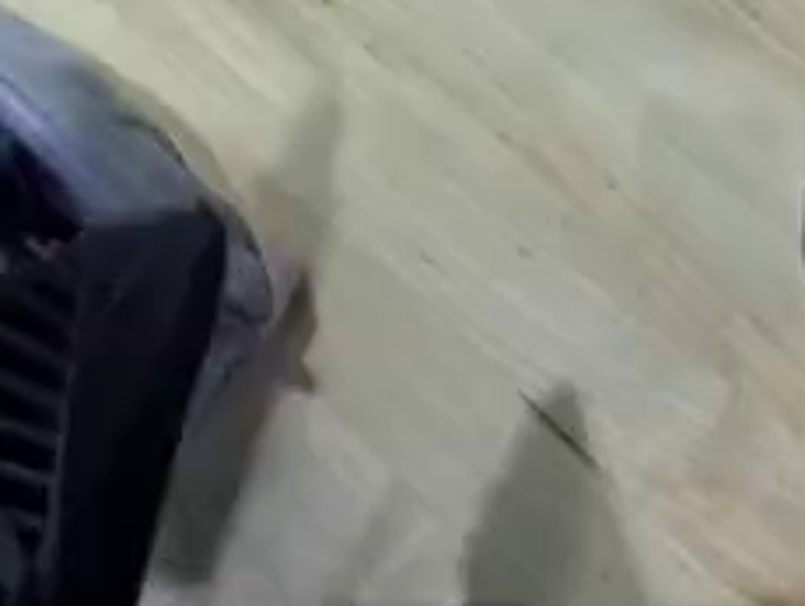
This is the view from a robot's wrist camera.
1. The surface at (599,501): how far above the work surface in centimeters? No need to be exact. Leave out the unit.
0
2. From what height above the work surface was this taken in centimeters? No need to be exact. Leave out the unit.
40
